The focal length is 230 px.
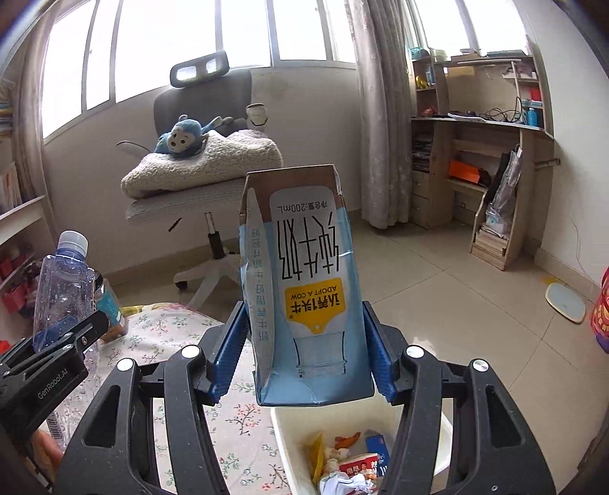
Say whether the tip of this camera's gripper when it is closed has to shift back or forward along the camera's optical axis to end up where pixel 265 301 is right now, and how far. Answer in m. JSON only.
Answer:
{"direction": "back", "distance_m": 0.027}

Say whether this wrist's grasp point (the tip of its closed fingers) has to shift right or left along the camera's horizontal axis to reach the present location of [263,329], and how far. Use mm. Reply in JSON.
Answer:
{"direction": "left", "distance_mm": 19}

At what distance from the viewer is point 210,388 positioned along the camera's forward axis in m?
0.06

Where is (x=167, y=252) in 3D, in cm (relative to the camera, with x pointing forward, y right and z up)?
(123.3, -81.7, -2.2)

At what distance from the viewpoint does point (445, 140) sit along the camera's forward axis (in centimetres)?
115.7

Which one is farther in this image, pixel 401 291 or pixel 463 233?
pixel 463 233

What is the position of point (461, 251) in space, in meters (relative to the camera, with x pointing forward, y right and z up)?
(1.081, 0.861, -0.016)

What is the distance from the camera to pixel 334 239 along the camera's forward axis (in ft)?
0.36

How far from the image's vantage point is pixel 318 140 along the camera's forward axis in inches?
51.53

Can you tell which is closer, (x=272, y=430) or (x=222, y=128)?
(x=272, y=430)

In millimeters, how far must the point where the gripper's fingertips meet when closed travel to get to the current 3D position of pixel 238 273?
848

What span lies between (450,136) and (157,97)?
5.527 feet

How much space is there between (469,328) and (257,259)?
2.777 ft

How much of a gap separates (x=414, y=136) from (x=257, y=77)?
102.8 centimetres

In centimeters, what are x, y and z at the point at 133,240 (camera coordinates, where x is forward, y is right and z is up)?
(111.4, -101.0, 5.2)

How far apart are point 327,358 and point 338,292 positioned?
0.03 m

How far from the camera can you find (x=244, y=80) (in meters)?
0.85

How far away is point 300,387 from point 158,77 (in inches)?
59.02

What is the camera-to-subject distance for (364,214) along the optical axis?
4.680 feet

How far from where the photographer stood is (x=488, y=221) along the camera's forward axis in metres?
0.92

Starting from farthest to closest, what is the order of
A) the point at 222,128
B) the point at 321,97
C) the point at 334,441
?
the point at 321,97
the point at 222,128
the point at 334,441

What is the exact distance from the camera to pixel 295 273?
0.347 ft

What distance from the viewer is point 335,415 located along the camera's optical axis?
0.36 m

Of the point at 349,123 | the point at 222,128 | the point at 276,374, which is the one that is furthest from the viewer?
the point at 349,123

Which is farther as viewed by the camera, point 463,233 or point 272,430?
point 463,233

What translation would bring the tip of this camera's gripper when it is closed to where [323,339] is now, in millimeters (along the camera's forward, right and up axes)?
(-34, 7, -2)

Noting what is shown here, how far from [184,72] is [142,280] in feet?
3.91
